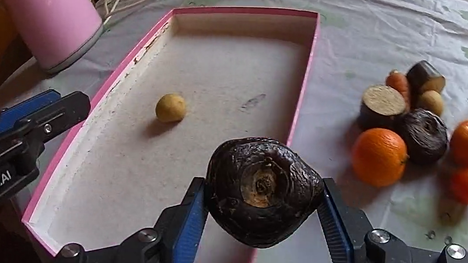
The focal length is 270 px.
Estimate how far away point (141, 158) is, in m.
0.209
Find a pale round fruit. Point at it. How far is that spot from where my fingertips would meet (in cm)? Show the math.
Where the fingertips would meet: pixel (264, 187), depth ~ 12.9 cm
Pale round fruit: pixel (170, 110), depth ~ 21.5 cm
Ahead = object depth - fingertip depth = 21.5 - 12.9 = 8.6 cm
Right of the fingertips ~ -7.7 cm
Down from the fingertips ~ -3.9 cm
Total distance = sqrt(ahead**2 + right**2 + down**2) = sqrt(8.6**2 + (-7.7)**2 + (-3.9)**2) = 12.2 cm
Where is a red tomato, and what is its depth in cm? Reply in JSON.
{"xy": [467, 185], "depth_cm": 13.8}
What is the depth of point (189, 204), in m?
0.095
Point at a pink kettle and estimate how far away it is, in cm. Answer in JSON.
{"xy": [53, 13], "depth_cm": 30.3}
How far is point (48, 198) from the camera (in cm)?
17.2
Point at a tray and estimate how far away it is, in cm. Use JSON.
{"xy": [238, 65], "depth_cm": 27.0}
